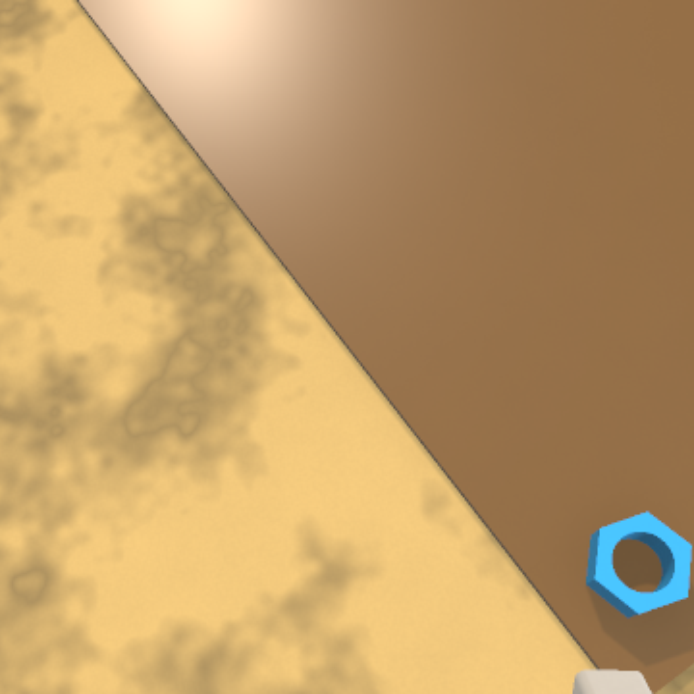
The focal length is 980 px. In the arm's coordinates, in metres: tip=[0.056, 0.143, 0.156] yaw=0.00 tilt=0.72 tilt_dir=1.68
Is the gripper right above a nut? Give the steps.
Nut: at (666, 550)
Where the gripper would land if lowered straight down: (282, 692)
Error right in the picture ≈ 0.071 m
Error up in the picture ≈ 0.025 m
Picture right, in the arm's axes = (cos(yaw), sin(yaw)) = (cos(0.00), sin(0.00)) = (1.000, 0.000)
Picture up, in the arm's axes = (-sin(yaw), cos(yaw)) = (0.000, 1.000)
Move = error right × picture right + error up × picture up = 0.071 × (1.000, 0.000) + 0.025 × (0.000, 1.000) = (0.071, 0.025) m
Goal = tip + move = (0.056, 0.143) + (0.071, 0.025) = (0.127, 0.168) m
Distance to move = √(0.071² + 0.025²) = 0.075 m
Lined up (within 0.02 m)? 0.075 ≥ 0.02, so no
